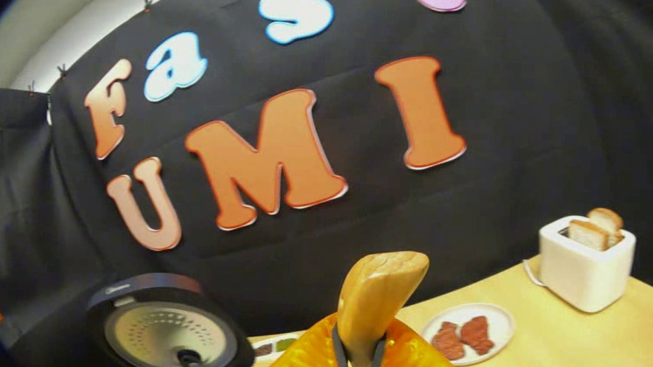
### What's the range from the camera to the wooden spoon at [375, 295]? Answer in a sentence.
That's 3.8 inches.

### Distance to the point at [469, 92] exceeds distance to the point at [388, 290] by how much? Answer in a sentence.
Depth difference is 20.4 inches.

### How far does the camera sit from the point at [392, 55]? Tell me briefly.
About 24.3 inches from the camera.

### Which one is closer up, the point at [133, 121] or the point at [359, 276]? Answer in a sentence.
Pretty sure it's the point at [359, 276].

